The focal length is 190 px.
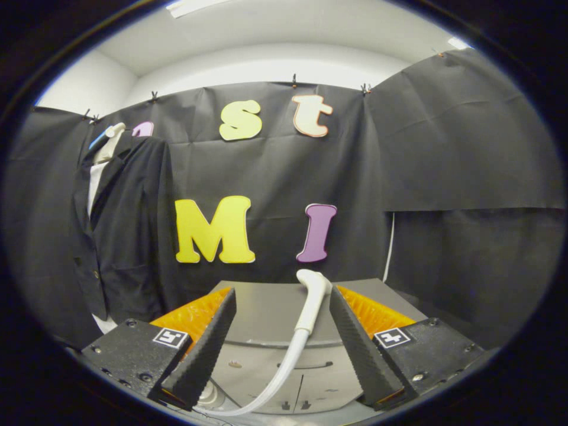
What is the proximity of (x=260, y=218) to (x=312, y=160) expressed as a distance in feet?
1.142

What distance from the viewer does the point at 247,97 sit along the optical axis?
74.7cm

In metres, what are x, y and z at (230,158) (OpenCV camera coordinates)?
(-0.225, -0.264, 0.749)

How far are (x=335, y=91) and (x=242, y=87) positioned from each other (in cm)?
47.0

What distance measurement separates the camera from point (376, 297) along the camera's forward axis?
402 mm

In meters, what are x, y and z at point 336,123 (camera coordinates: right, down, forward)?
(0.237, -0.470, 0.757)

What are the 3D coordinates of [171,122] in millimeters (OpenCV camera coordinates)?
(-575, -529, 735)

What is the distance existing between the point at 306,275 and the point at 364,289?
181 millimetres

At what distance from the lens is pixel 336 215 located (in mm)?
782

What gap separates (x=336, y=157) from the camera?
0.761 meters

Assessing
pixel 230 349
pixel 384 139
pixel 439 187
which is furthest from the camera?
pixel 384 139

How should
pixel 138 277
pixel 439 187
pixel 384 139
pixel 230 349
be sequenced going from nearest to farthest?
pixel 230 349, pixel 138 277, pixel 439 187, pixel 384 139

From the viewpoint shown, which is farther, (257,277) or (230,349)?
(257,277)

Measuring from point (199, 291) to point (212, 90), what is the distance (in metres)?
1.148

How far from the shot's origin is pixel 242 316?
0.351 metres

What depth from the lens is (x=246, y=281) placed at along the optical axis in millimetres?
763

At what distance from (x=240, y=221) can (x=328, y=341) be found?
60.0cm

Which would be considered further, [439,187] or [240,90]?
[240,90]

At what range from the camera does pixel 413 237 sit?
595mm

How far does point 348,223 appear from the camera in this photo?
0.779 meters

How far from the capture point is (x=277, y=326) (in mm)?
318

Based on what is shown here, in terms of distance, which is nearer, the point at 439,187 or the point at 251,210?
the point at 439,187

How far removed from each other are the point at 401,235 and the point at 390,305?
42.1 centimetres
